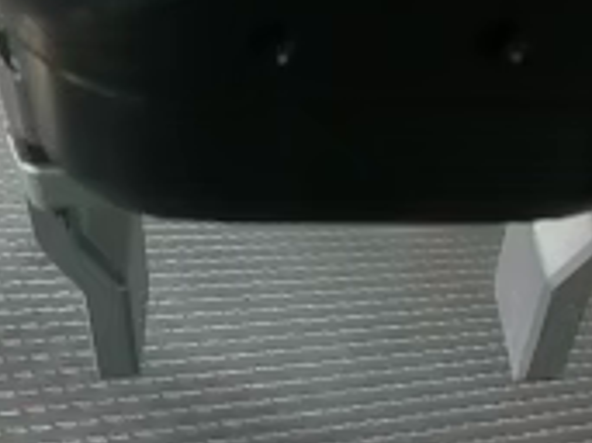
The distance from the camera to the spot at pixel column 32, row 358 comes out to 62 cm.
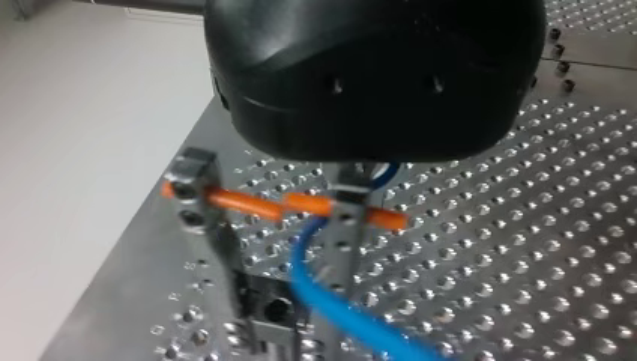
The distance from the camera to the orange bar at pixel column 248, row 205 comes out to 8 cm.
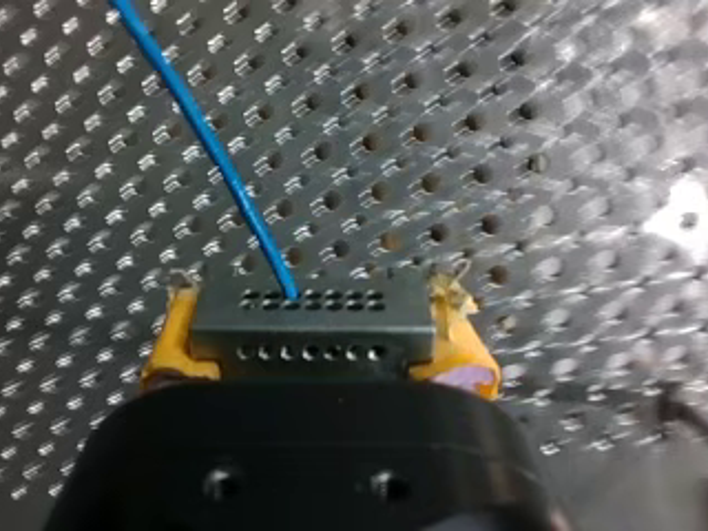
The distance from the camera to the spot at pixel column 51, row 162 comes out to 28 cm.
